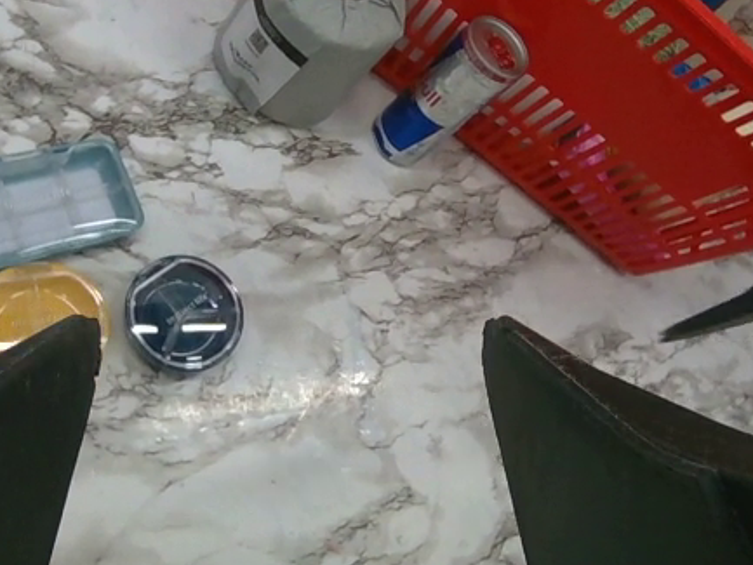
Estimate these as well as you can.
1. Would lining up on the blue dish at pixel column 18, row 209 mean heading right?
No.
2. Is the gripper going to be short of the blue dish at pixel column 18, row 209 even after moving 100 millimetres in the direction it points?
Yes.
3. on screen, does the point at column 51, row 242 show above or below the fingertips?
Above.
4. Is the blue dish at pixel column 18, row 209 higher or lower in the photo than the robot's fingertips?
Higher.
